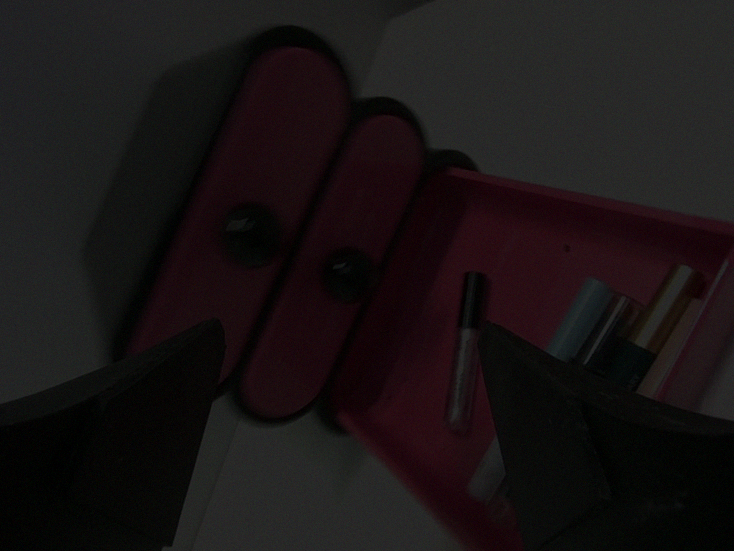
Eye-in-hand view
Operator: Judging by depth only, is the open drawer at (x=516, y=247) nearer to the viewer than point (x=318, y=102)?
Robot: no
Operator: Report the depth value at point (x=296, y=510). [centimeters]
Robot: 34.7
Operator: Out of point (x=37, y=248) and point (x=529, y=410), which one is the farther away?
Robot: point (x=37, y=248)
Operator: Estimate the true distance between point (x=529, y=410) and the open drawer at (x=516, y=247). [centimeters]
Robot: 17.3
